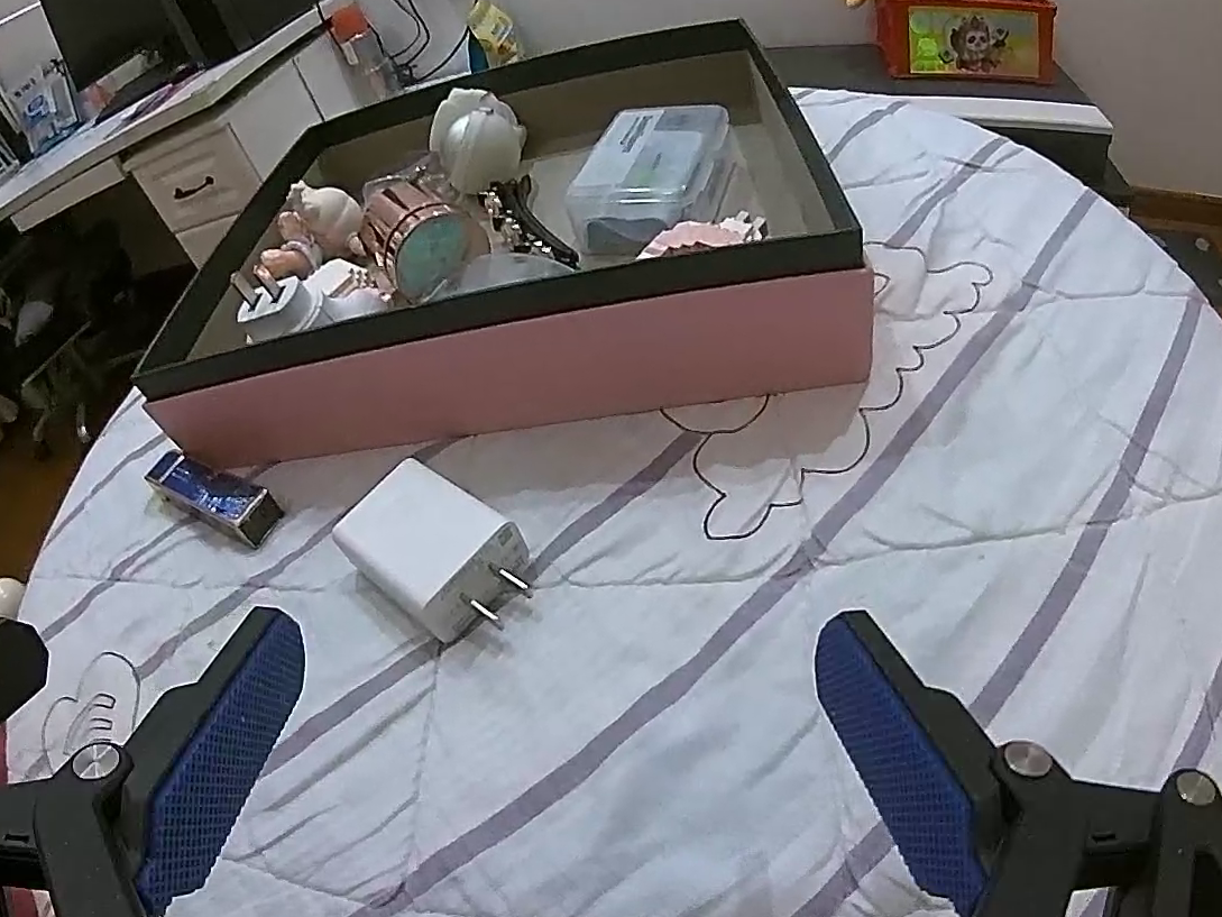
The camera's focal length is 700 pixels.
Suppose a sound pulse were emitted from the camera. Which would it hit sooner, the white charger or the dark monitor? -> the white charger
In the OpenGL convention, where the camera looks down the negative z axis, which object has a z value nearer to zero, the white charger or the dark monitor? -> the white charger
Which of the white charger or the dark monitor has the larger y coordinate if y increases downward in the image? -> the white charger
In which direction, rightward or leftward from the camera, would a sideways sweep of the white charger bring it into contact with the dark monitor? -> leftward
Is it wrong to say the dark monitor isn't to the right of the white charger? -> no
